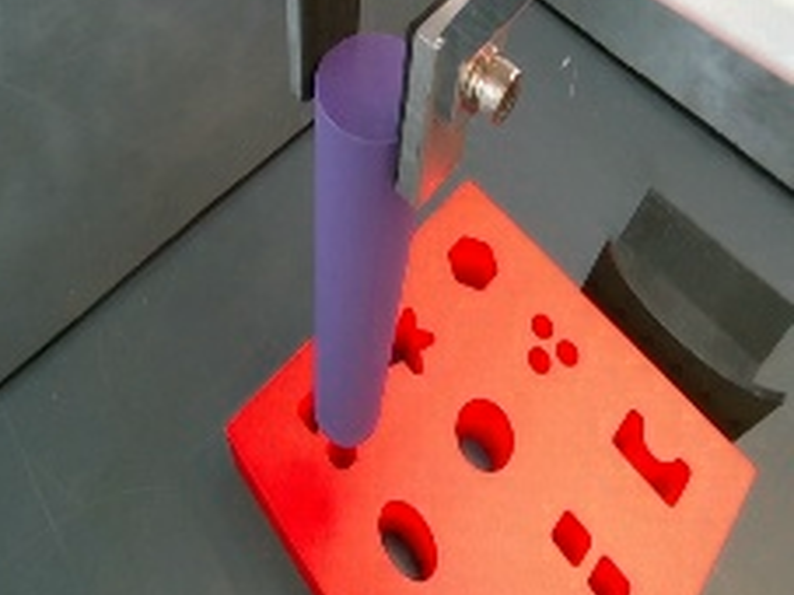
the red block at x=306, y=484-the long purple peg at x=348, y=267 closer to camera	the long purple peg
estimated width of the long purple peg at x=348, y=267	3.1 cm
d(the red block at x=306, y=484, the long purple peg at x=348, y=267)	16.9 cm
